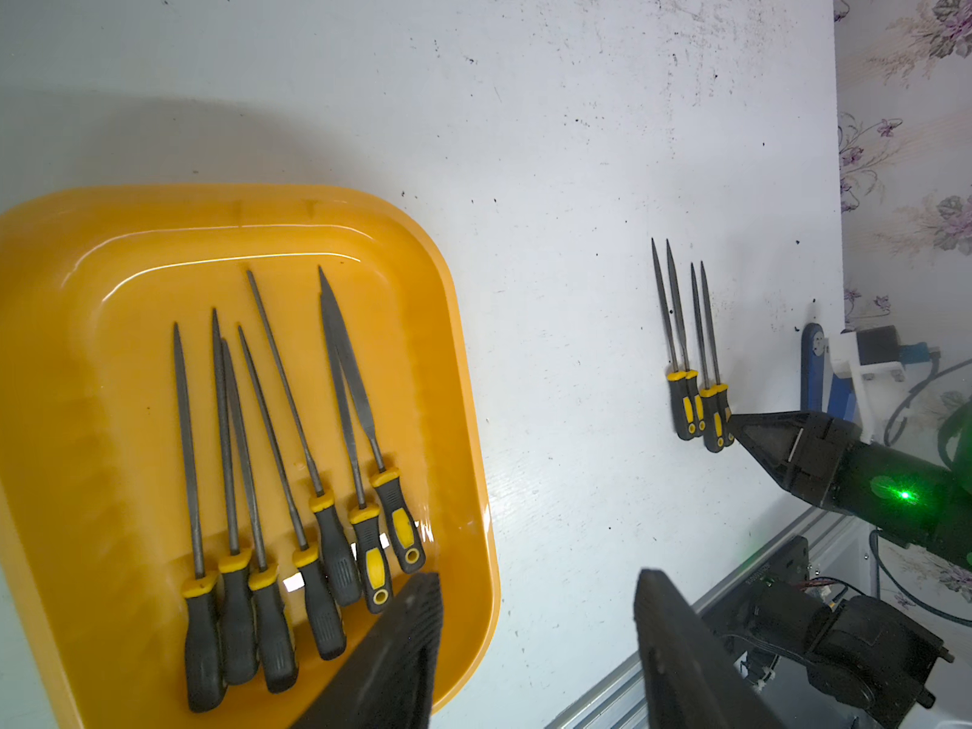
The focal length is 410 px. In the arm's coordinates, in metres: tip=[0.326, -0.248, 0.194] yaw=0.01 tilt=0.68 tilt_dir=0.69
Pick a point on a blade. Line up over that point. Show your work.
Blade: pixel (652, 239)
Spot straight below the gripper: (382, 432)
Error right in the picture ~ 0.230 m
Error up in the picture ~ 0.134 m
Picture right, in the arm's axes = (cos(yaw), sin(yaw)) = (cos(0.01), sin(0.01)) = (1.000, 0.010)
Picture up, in the arm's axes = (-sin(yaw), cos(yaw)) = (-0.010, 1.000)
Move = error right * picture right + error up * picture up = 0.230 * (1.000, 0.010) + 0.134 * (-0.010, 1.000) = (0.229, 0.136) m
New position = tip + move = (0.326, -0.248) + (0.229, 0.136) = (0.555, -0.112) m
Distance to move = sqrt(0.229**2 + 0.136**2) = 0.266 m
Lined up before the move (within 0.02 m)? 0.266 >= 0.02, so no
